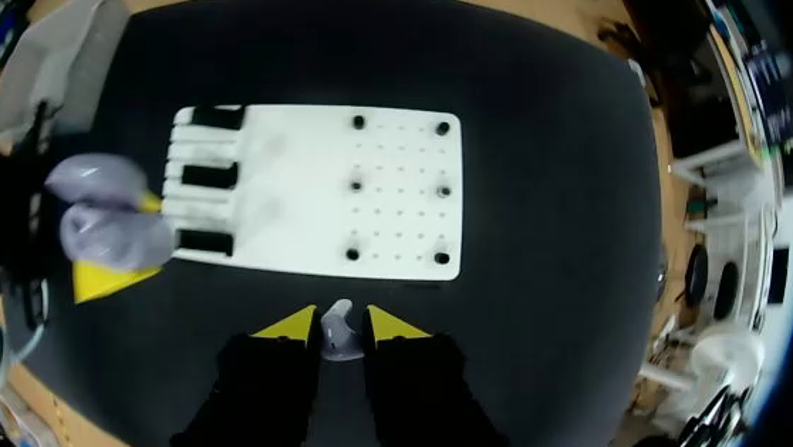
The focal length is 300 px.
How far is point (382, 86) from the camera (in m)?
0.29
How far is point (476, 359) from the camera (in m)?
0.26
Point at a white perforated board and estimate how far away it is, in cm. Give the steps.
Location: (293, 211)
Opposite edges: (309, 274), (317, 106)
Size in pixels = sqrt((317 - 309)^2 + (274 - 106)^2) = 168 px
True size: about 15.8 cm
Distance from the camera = focal length * true size / size in pixels = 300 * 15.8 / 168 = 28.2 cm
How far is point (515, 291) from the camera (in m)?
0.27
